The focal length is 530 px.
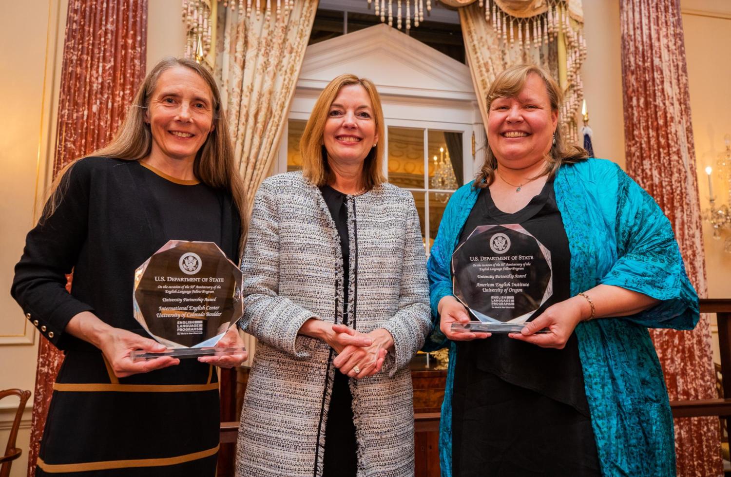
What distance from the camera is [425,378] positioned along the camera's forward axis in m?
3.52

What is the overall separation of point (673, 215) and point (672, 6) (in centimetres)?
173

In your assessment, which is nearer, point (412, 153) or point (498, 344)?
point (498, 344)

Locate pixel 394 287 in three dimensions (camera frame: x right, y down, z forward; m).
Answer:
(0.08, 0.14, 1.49)

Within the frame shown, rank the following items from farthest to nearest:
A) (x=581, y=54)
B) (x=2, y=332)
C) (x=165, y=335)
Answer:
(x=581, y=54)
(x=2, y=332)
(x=165, y=335)

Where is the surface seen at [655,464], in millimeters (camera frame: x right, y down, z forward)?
(676, 525, 1237)

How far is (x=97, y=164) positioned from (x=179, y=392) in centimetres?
57

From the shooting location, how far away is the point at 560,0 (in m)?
4.04

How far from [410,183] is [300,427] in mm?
3170

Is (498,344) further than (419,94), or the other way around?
(419,94)

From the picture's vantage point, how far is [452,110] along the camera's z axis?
14.6 ft

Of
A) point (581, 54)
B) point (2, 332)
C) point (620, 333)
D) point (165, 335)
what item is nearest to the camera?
point (165, 335)

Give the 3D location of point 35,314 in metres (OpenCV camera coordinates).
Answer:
(-0.72, 0.17, 1.16)

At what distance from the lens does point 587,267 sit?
4.23 feet

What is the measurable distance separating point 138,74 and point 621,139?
12.4ft

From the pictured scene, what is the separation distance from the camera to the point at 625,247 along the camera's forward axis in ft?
4.36

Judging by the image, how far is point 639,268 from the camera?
4.08 ft

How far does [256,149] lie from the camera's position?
3723 millimetres

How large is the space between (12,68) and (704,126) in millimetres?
5470

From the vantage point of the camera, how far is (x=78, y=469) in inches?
43.3

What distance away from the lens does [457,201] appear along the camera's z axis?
162cm

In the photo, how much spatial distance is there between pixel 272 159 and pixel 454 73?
1732 millimetres

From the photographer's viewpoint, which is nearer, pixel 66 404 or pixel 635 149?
pixel 66 404
